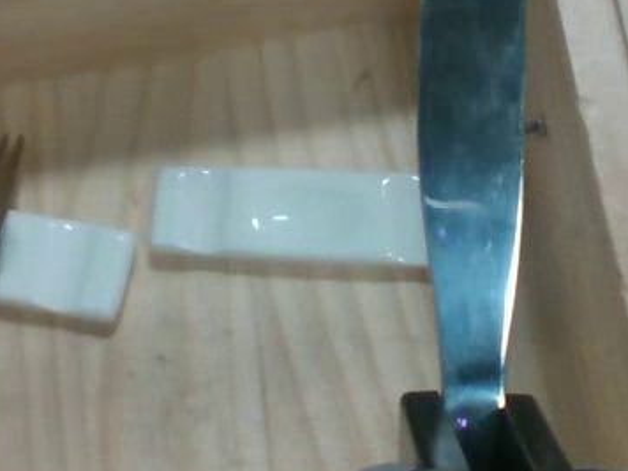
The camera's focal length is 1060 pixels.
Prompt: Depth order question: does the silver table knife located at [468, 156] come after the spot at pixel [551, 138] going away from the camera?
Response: No

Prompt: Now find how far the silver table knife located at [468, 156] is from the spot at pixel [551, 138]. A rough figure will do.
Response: I get 15 cm.

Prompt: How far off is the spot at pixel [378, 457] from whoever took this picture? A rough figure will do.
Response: About 35 cm.

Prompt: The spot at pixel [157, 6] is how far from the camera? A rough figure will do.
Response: It's 36 cm away.

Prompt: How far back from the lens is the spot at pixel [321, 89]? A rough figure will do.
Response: I'd say 39 cm.

